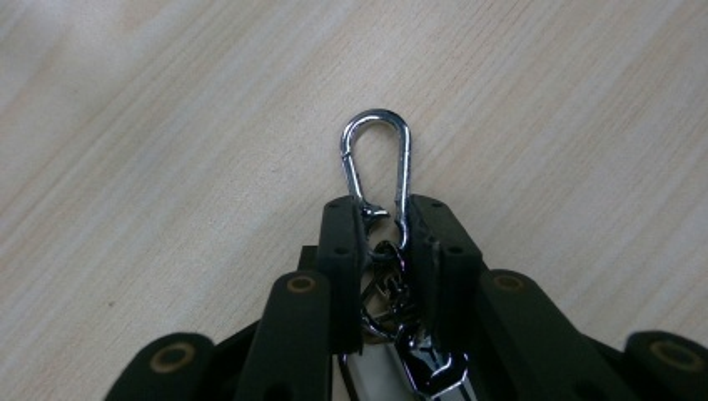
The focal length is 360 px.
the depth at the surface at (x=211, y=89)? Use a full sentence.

The z-distance from the camera to the surface at (x=211, y=89) is 11.4 centimetres.

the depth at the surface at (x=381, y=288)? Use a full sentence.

The z-distance from the camera to the surface at (x=381, y=288) is 9.2 centimetres.

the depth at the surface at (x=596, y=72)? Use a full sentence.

The z-distance from the camera to the surface at (x=596, y=72) is 11.4 centimetres.

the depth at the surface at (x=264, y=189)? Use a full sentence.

The z-distance from the camera to the surface at (x=264, y=189) is 11.2 centimetres.

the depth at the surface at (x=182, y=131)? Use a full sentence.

The z-distance from the camera to the surface at (x=182, y=131) is 11.4 centimetres.

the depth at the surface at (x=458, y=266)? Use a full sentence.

The z-distance from the camera to the surface at (x=458, y=266) is 6.9 centimetres.

